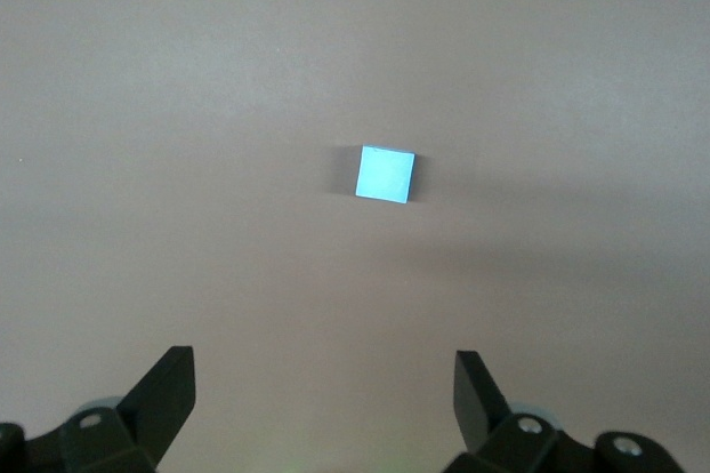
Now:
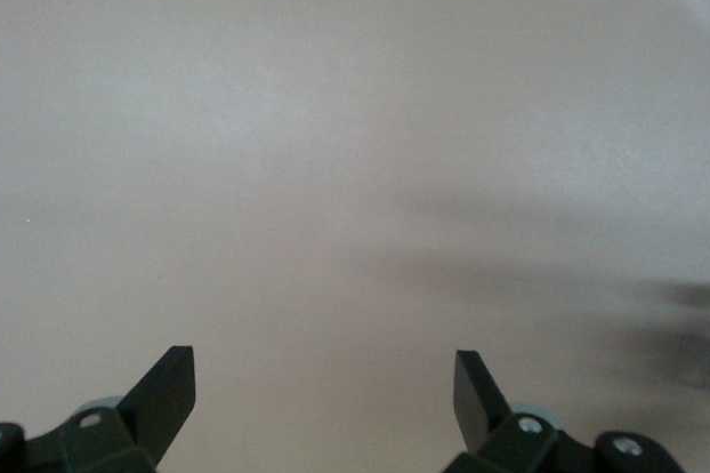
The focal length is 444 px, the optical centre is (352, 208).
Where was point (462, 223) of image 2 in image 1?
[469, 134]
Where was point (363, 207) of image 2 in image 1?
[362, 123]
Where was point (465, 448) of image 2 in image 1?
on the gripper
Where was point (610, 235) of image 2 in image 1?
[628, 139]
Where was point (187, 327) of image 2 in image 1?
[189, 260]
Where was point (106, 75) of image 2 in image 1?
out of view
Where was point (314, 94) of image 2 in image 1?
[303, 3]
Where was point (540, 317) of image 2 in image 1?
[555, 231]
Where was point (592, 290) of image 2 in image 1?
[611, 200]
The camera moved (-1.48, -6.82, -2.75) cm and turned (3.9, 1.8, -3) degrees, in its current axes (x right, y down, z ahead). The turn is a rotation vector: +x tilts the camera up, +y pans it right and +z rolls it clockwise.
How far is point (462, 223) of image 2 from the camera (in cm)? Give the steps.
In image 1: (469, 134)
Lens distortion: small
Corrected for the turn = (469, 134) rotated by (-3.9, -1.8, 3) degrees = (456, 171)
Disparity in y = 171 - 223 = -52 px
Pixels from centre = 171 - 208 = -37 px
Depth = (focal length × move down - pixels from centre × move ahead) / disparity = (444 × (-6.82) - (-37) × (-2.75)) / (-52) = (-3028.08 - 101.75) / (-52) = -3129.83 / (-52) = 60.2 cm
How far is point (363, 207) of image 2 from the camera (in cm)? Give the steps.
In image 1: (362, 123)
Lens distortion: small
Corrected for the turn = (362, 123) rotated by (-3.9, -1.8, 3) degrees = (352, 154)
Disparity in y = 154 - 207 = -53 px
Pixels from centre = 154 - 208 = -54 px
Depth = (focal length × move down - pixels from centre × move ahead) / disparity = (444 × (-6.82) - (-54) × (-2.75)) / (-53) = (-3028.08 - 148.5) / (-53) = -3176.58 / (-53) = 59.9 cm
